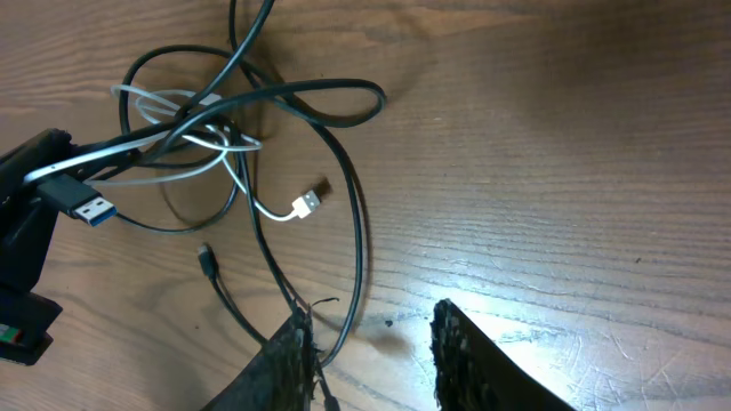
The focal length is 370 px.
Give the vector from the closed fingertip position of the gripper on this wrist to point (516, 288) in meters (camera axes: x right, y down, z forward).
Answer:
(0.093, 0.016, 0.127)

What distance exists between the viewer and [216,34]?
31.4cm

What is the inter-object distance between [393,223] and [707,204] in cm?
16.6

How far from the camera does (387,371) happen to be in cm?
26.6

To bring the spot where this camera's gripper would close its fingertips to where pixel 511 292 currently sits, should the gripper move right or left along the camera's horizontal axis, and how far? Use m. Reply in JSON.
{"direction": "right", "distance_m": 0.091}

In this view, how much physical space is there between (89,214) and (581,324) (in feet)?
0.881

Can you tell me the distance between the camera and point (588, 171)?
0.200m

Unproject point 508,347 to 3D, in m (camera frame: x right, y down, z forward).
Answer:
(0.090, 0.089, 0.227)

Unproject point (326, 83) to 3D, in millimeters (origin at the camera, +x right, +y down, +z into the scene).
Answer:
(-26, -87, 267)

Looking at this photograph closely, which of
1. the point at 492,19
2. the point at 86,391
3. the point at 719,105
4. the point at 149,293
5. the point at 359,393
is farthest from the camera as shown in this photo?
the point at 86,391

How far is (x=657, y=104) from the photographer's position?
185mm

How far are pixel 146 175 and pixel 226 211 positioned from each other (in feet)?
0.379

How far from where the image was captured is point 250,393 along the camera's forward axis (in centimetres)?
6.1

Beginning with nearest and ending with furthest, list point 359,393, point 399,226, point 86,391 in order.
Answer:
point 399,226 → point 359,393 → point 86,391

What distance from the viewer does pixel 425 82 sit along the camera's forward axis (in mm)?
237

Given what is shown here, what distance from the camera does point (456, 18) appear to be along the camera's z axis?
225 mm

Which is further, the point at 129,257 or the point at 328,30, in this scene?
the point at 129,257

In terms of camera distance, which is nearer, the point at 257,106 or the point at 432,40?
the point at 432,40

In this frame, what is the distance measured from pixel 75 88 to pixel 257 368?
19.37 inches

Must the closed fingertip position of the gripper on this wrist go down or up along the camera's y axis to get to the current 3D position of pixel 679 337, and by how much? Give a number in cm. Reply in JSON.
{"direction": "down", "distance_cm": 3.4}

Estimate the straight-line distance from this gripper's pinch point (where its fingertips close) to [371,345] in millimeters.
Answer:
188

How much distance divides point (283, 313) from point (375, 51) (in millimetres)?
214

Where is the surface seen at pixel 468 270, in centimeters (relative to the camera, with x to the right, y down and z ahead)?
(6.8, 4.2, 23.4)

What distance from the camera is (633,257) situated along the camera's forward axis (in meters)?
0.194

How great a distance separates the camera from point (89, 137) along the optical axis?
0.412m

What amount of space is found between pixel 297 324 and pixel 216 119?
0.805 feet

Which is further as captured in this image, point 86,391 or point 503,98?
point 86,391
